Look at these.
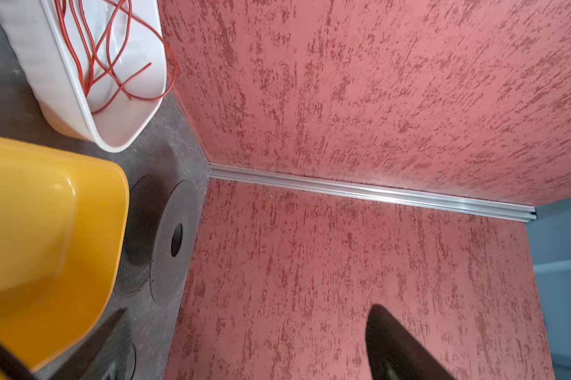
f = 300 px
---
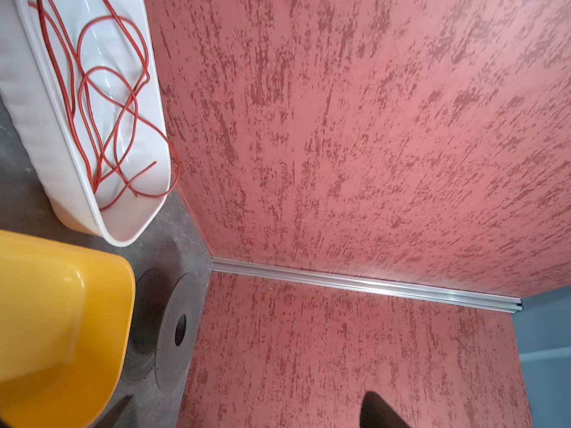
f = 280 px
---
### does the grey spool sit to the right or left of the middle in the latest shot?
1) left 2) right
1

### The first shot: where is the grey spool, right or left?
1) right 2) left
2

